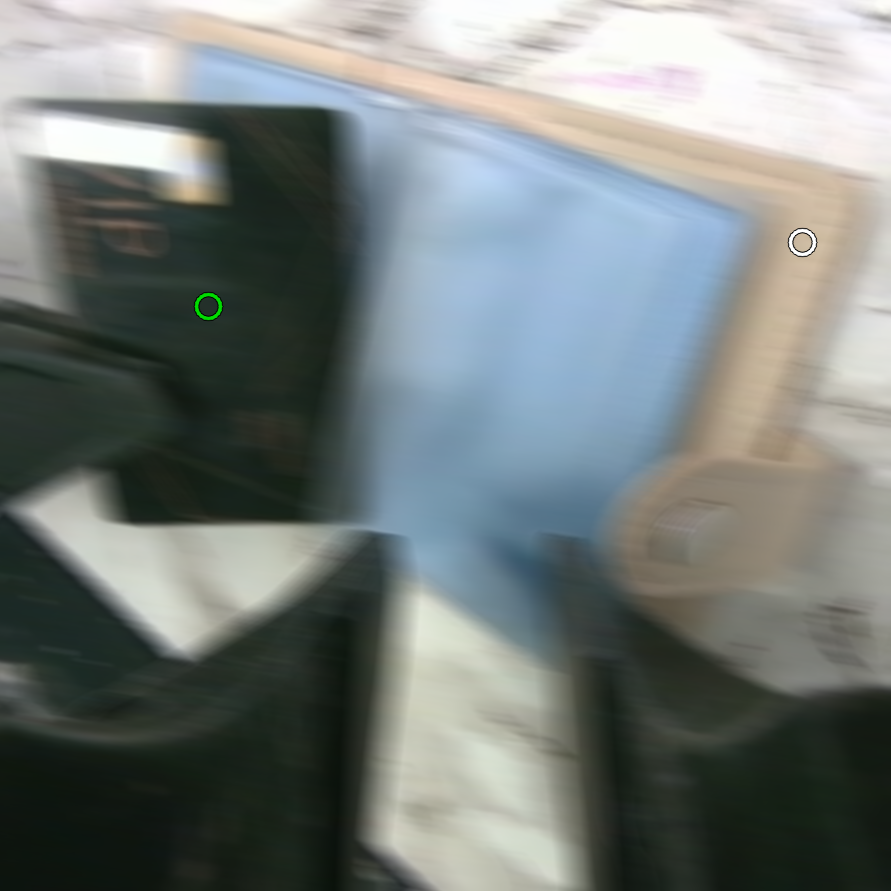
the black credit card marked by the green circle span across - 5.3 cm.
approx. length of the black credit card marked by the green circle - 8.1 cm.
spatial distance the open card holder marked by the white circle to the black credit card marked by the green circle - 10.5 cm.
